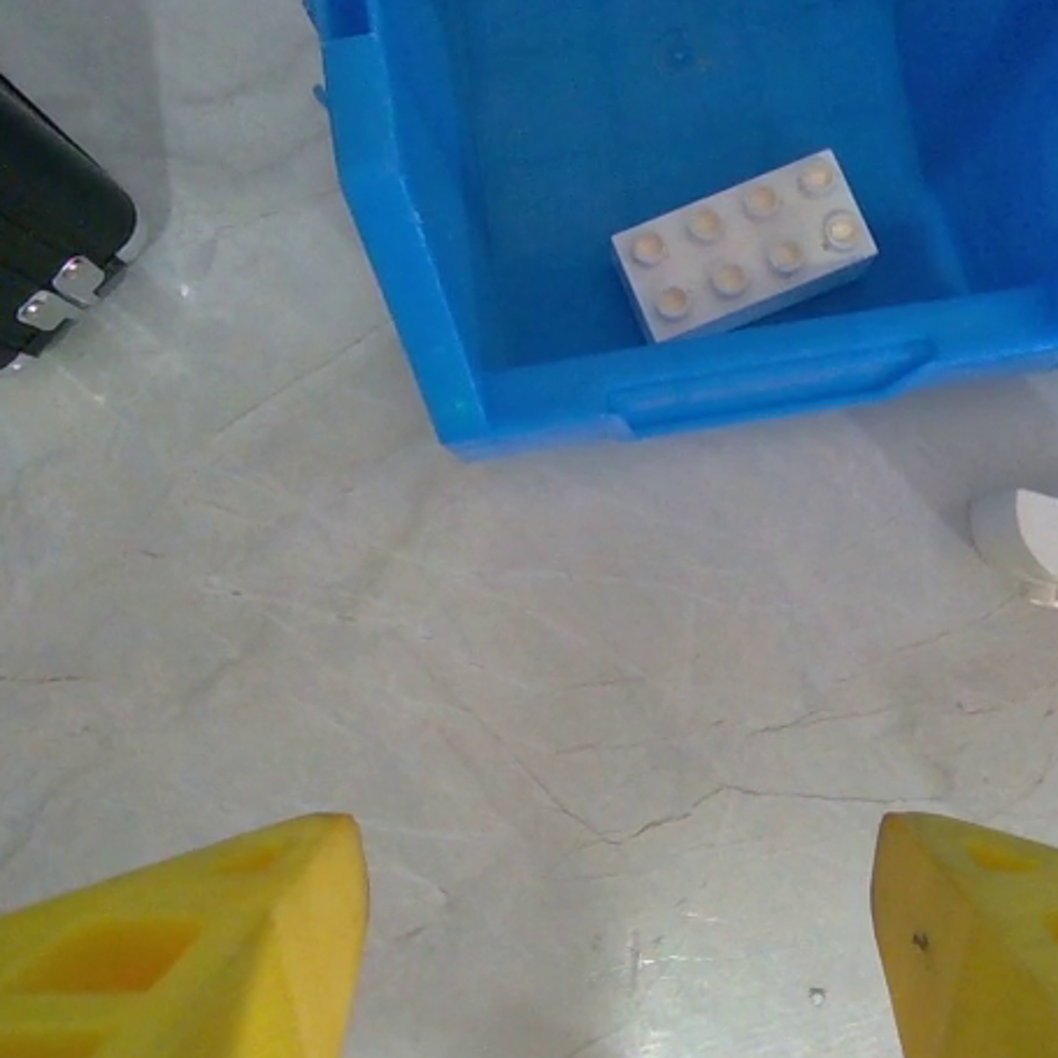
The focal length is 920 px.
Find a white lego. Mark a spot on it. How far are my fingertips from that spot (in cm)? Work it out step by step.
Where the fingertips would meet: pixel (617, 864), depth ≈ 9.3 cm
White lego: pixel (745, 242), depth ≈ 24.0 cm
Ahead = object depth - fingertip depth = 24.0 - 9.3 = 14.7 cm
Right of the fingertips ≈ 3.5 cm
Down from the fingertips ≈ -10.8 cm
Straight-line distance = sqrt(ahead^2 + right^2 + down^2) = sqrt(14.7^2 + 3.5^2 + (-10.8)^2) = 18.6 cm
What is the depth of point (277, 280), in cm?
26.5
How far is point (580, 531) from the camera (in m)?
0.257
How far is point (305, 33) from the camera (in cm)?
27.2
